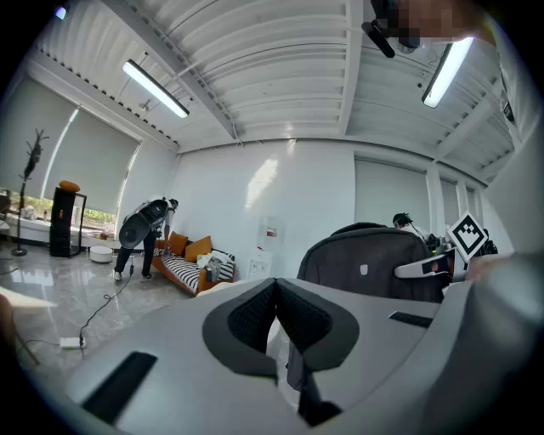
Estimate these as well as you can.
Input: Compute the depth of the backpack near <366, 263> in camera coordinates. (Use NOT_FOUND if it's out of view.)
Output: The range from the camera to the backpack near <366, 263> is 0.25 m.
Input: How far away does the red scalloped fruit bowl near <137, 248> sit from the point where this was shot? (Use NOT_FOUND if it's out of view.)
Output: NOT_FOUND
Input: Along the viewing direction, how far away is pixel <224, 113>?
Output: The scene depth at pixel <224, 113> is 1.71 m.
